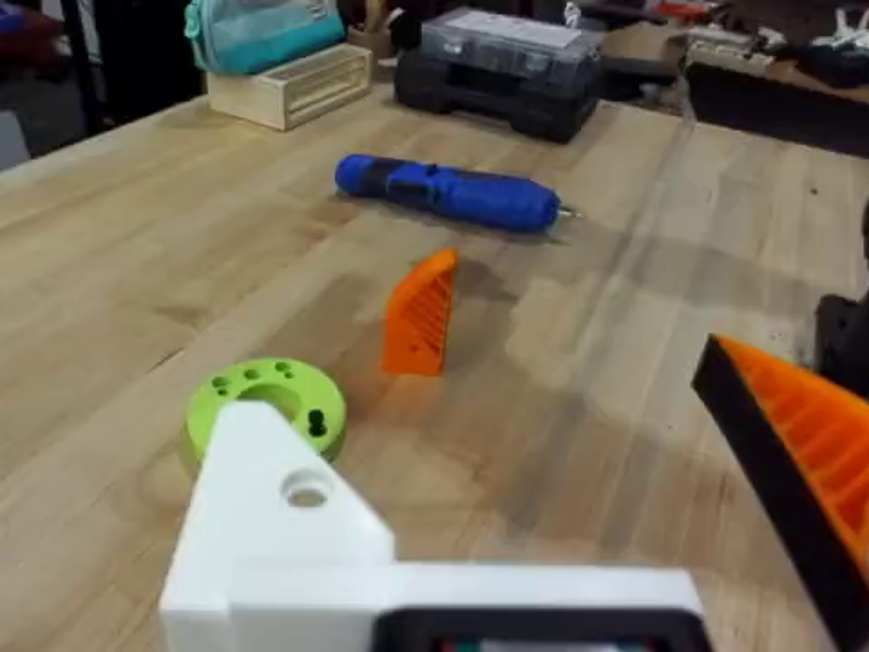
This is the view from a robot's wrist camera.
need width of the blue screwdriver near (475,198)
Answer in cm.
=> Somewhere near 4.4 centimetres.
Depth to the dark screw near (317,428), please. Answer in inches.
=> I'd say 14.3 inches.
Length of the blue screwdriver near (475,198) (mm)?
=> It comes to about 230 millimetres.
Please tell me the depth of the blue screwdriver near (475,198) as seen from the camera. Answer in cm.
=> Maybe 57.8 centimetres.
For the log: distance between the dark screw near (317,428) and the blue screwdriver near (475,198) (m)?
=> Roughly 0.296 metres.
